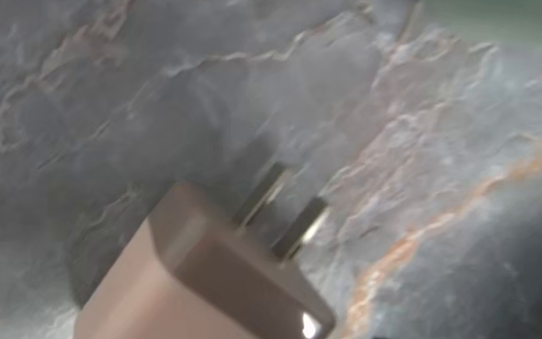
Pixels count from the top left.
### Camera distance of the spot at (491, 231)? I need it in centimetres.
approximately 13.9 cm

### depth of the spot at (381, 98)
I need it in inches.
approximately 4.6 in

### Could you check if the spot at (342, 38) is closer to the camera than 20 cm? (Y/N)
Y

